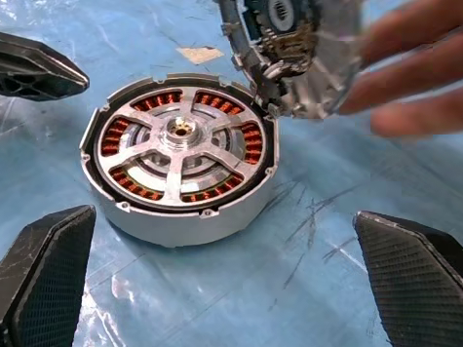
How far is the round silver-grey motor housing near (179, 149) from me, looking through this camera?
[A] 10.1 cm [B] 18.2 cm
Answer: B
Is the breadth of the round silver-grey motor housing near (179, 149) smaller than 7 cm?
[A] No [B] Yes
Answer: A
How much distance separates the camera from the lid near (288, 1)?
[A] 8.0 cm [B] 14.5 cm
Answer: B
